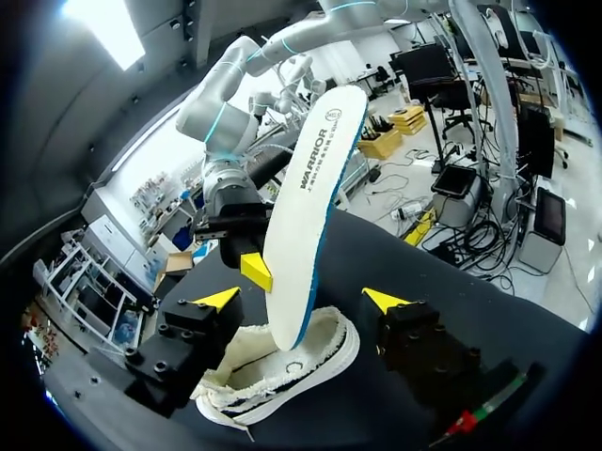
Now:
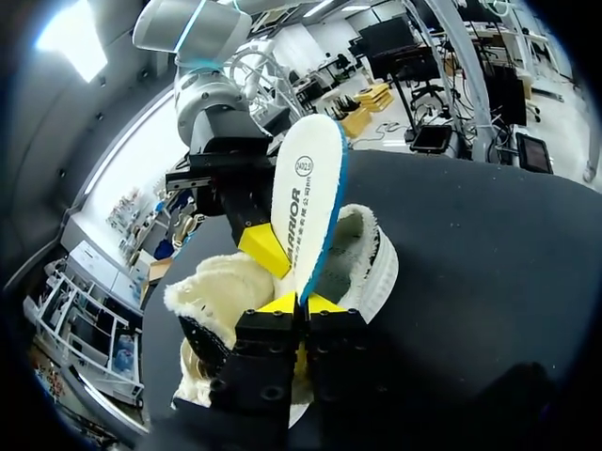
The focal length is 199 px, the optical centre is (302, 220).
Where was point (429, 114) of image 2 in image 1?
[457, 152]
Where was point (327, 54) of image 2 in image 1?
[368, 66]
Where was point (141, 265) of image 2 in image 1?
[159, 248]
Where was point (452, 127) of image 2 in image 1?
[477, 170]
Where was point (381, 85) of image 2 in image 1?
[416, 108]
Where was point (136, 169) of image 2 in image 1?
[166, 155]
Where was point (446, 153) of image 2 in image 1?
[465, 200]
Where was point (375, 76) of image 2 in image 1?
[412, 97]
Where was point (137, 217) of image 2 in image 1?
[161, 201]
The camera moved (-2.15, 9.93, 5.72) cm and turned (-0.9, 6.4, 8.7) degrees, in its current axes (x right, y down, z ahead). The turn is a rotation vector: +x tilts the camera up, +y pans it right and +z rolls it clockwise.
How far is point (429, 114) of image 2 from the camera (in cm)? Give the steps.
Same point in image 1: (457, 152)
Lens distortion: too large to triangulate
Estimated depth: about 91.8 cm
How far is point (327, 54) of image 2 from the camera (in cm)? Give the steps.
Same point in image 1: (368, 66)
Lens distortion: too large to triangulate
Estimated depth: about 425.7 cm
